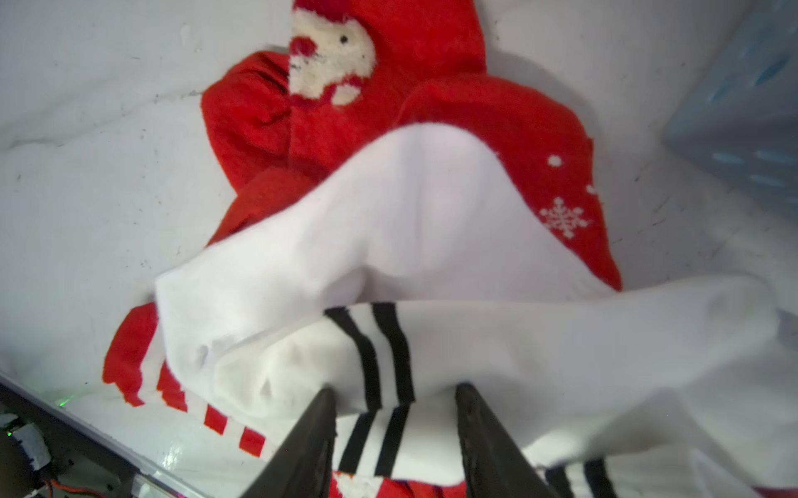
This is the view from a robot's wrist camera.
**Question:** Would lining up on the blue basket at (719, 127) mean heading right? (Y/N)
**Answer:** Y

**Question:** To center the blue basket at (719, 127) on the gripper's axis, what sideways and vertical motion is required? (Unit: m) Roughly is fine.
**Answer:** The in-plane displacement from the gripper axis to the blue basket at (719, 127) amounts to 0.11 meters to the right and 0.08 meters up.

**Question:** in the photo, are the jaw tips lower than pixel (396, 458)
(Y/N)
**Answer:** N.

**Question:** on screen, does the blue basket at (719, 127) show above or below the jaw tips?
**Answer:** The blue basket at (719, 127) appears above the jaw tips in the picture.

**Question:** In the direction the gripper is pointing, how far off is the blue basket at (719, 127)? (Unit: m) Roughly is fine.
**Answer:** The axial distance from the jaws to the blue basket at (719, 127) is 0.04 meters.

